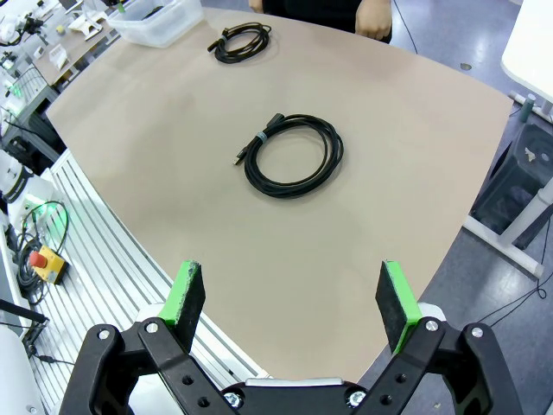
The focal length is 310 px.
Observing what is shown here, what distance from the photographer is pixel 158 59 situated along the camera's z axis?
0.743 m

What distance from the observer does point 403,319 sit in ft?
0.332

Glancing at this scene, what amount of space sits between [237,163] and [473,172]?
0.370 m

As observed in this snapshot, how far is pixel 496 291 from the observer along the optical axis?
104.3 cm

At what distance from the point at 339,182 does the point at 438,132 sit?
0.606 ft

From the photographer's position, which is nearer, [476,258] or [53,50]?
[476,258]

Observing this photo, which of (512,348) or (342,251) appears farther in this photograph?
(512,348)

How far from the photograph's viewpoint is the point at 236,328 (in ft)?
1.261

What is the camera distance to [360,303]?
1.189ft

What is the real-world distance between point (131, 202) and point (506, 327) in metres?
1.361

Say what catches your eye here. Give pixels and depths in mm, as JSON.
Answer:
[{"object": "bin", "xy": [160, 22], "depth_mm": 677}]

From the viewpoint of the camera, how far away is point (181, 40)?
0.758 m

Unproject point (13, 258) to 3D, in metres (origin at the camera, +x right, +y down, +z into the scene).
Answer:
(-0.867, 0.147, 0.754)

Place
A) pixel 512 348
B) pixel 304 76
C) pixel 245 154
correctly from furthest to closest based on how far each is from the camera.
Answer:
pixel 512 348 > pixel 304 76 > pixel 245 154

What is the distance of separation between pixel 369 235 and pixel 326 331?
135 millimetres

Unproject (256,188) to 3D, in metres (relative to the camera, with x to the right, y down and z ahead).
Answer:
(-0.033, -0.037, 0.470)

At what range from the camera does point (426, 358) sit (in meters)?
0.078

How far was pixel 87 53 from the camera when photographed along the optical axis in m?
1.545
